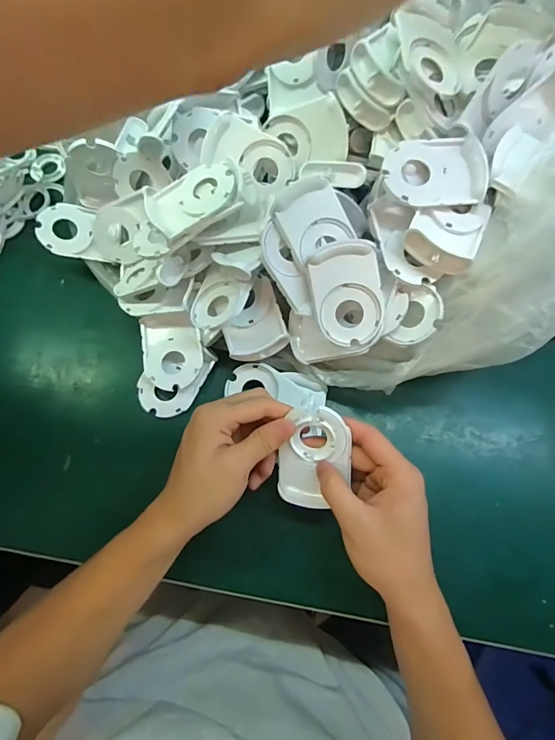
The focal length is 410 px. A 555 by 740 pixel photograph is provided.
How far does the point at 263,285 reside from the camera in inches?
14.67

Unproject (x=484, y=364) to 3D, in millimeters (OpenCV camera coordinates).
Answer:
(166, -4, 327)

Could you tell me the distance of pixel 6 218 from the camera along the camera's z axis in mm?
463

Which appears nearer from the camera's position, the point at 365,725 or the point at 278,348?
the point at 278,348

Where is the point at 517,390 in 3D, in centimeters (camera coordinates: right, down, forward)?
(23.7, 2.0, 40.3)

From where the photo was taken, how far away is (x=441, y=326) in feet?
1.09

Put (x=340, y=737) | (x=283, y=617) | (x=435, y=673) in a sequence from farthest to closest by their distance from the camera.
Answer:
1. (x=283, y=617)
2. (x=340, y=737)
3. (x=435, y=673)

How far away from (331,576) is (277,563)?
4.6cm

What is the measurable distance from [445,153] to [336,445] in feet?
0.81

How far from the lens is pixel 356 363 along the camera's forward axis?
38.1 cm

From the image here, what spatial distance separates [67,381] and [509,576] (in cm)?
44.6

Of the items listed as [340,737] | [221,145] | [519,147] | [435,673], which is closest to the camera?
[435,673]

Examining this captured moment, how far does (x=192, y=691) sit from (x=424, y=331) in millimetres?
404

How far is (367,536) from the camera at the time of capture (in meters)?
0.27

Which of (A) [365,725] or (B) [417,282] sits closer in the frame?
(B) [417,282]

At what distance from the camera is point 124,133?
407mm

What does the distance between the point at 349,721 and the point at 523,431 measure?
1.154ft

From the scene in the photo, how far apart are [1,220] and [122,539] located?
0.39 m

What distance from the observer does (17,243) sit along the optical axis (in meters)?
0.46

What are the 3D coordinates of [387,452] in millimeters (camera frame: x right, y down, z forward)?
(78, 59, 290)

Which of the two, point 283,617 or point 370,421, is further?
point 283,617

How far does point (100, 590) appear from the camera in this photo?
0.29 m

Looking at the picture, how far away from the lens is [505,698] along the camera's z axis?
0.95 m
